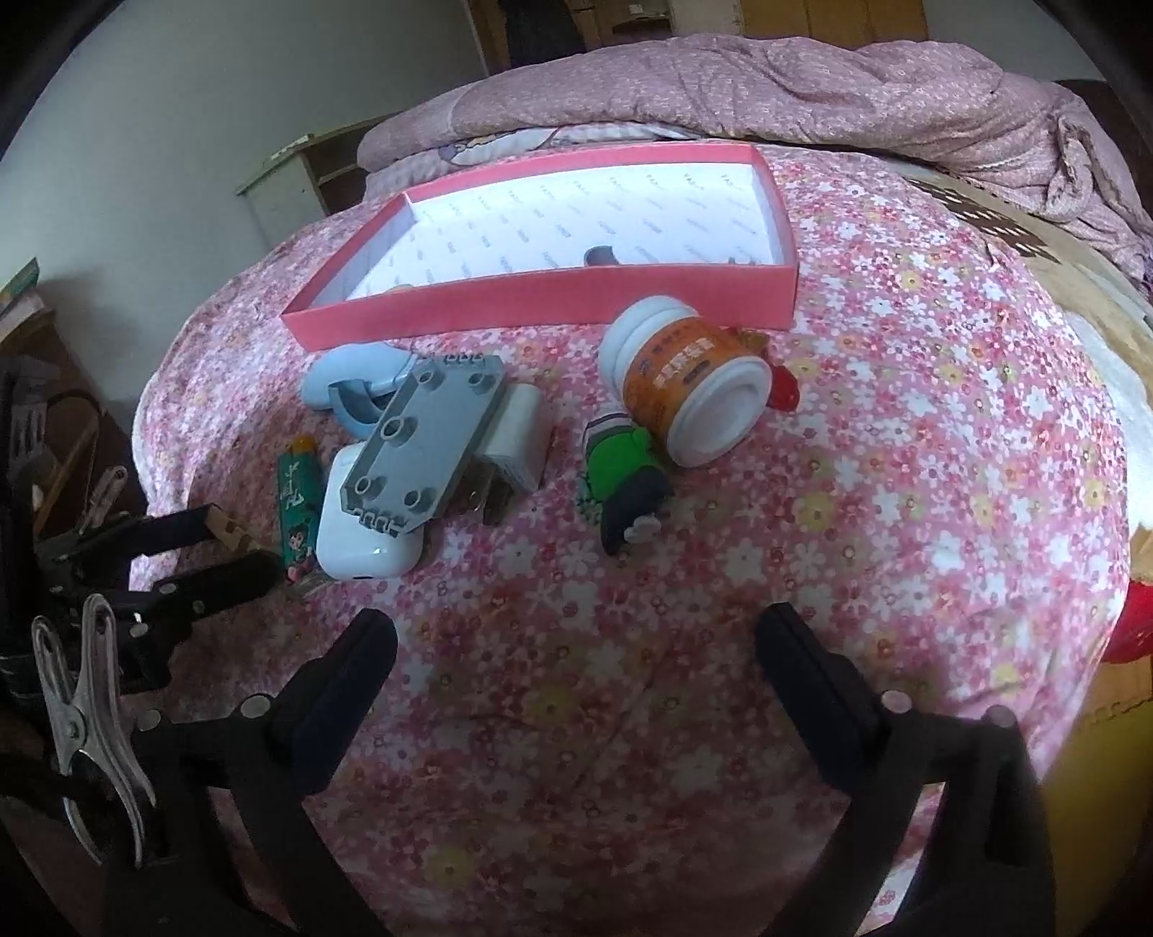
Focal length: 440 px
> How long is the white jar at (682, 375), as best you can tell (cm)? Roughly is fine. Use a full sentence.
Judging from the image, the white jar at (682, 375) is about 6 centimetres long.
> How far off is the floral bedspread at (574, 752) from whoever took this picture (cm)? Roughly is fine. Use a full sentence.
Looking through the camera, the floral bedspread at (574, 752) is about 10 centimetres away.
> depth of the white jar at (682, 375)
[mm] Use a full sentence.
Relative to the camera, the white jar at (682, 375) sits at a depth of 116 millimetres.
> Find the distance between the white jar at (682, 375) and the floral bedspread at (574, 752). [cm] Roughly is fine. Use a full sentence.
In the real scene, the white jar at (682, 375) and the floral bedspread at (574, 752) are separated by 11 centimetres, point to point.
